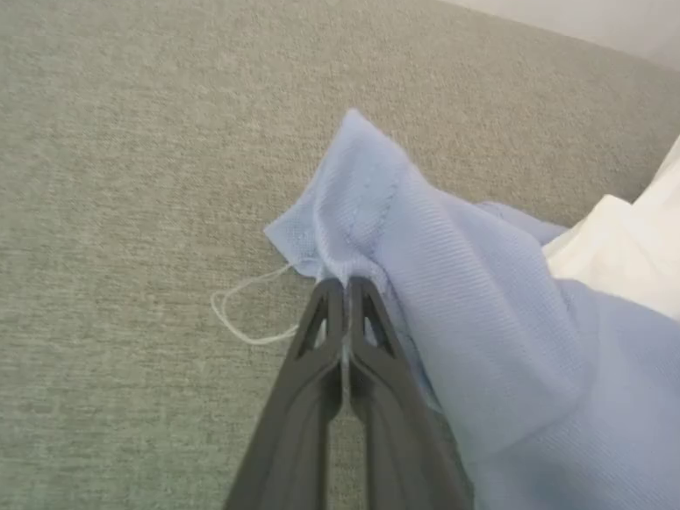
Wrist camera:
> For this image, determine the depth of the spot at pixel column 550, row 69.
I'd estimate 30 centimetres.
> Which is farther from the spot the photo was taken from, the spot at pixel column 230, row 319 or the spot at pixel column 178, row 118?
The spot at pixel column 178, row 118 is deeper.
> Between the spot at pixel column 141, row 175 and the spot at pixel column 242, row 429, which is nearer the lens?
The closer one is the spot at pixel column 242, row 429.
